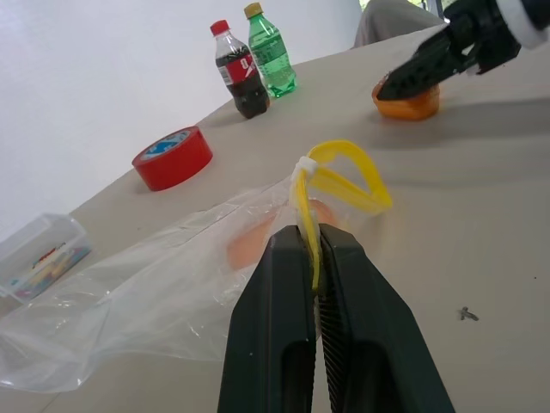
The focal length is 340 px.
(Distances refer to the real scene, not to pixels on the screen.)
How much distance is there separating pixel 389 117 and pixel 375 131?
3.0 centimetres

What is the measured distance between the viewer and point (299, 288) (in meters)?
0.068

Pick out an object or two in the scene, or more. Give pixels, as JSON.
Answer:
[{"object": "clear plastic bag", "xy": [147, 288]}]

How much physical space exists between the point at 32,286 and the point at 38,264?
2.23 inches

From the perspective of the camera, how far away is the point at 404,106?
33.1 cm

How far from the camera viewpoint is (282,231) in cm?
8.8

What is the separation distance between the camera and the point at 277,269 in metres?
0.072

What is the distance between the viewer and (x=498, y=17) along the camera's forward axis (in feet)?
0.792

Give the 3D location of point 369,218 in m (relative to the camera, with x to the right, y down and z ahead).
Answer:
(0.067, 0.008, 0.240)

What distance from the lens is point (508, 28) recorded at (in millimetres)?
241

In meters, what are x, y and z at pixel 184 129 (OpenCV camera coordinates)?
(-0.144, -0.125, 0.535)

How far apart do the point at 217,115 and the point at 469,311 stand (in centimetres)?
65.2

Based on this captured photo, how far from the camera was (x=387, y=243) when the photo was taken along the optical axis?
215mm

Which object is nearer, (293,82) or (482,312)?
(482,312)

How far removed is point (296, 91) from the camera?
62.4 cm

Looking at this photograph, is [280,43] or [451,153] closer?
[451,153]

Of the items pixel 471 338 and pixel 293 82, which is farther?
pixel 293 82

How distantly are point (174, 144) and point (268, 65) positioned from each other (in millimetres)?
233
